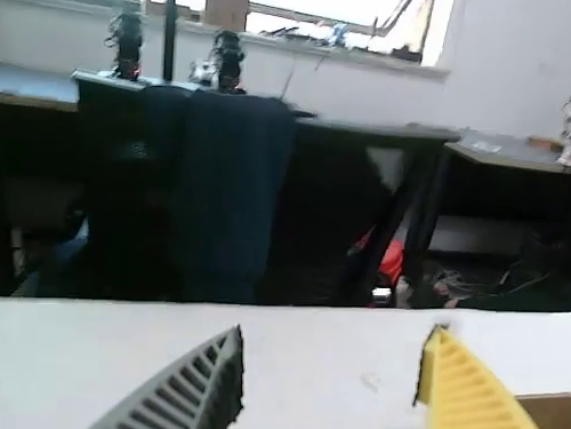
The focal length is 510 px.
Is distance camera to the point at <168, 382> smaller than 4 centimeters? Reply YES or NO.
NO
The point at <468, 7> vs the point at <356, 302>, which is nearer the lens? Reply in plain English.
It looks like the point at <356, 302> is nearer.
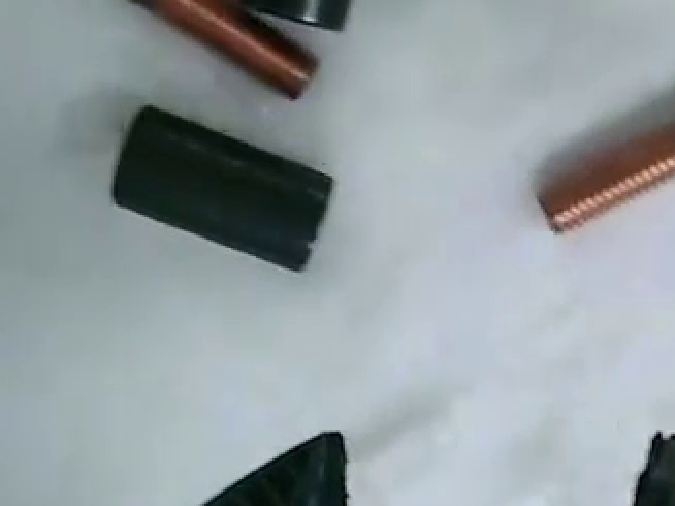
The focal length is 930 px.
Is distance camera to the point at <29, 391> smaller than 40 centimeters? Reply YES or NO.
YES
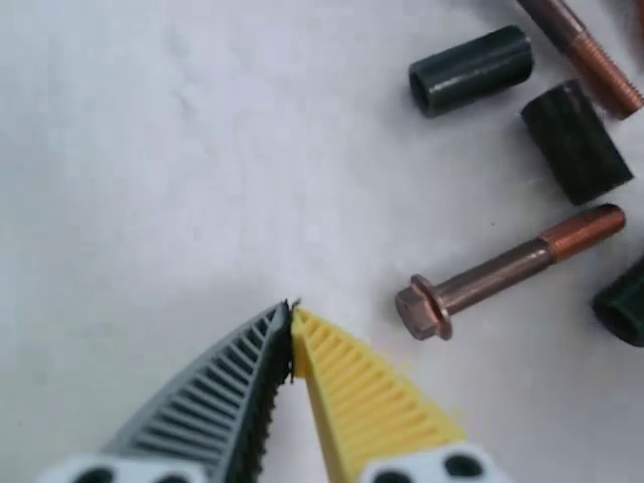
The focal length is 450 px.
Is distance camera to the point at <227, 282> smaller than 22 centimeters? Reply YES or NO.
YES
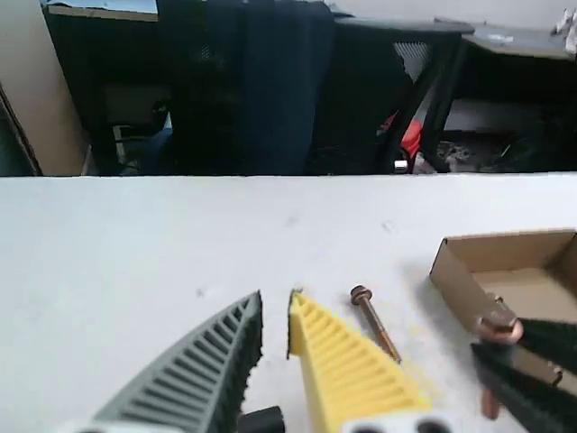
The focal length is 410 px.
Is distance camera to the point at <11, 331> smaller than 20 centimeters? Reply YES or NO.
NO
